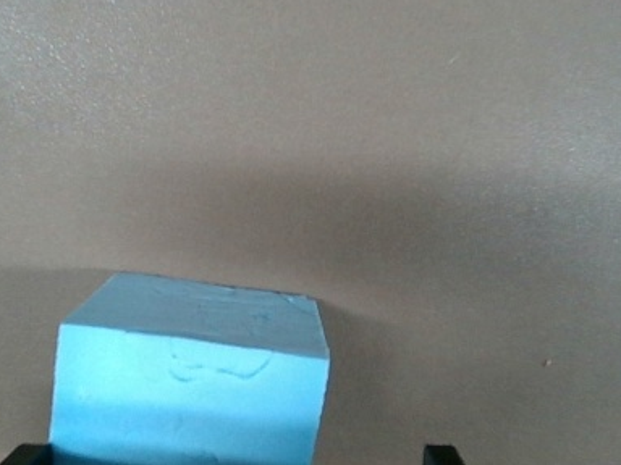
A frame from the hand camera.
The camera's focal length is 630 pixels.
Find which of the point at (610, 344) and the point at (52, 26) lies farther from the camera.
point at (610, 344)
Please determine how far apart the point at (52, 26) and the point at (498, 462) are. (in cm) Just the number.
19.8
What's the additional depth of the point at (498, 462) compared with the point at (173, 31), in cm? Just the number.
3.0
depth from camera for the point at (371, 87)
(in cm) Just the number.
19.2
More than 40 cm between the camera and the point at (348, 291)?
No
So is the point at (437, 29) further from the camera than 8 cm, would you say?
Yes
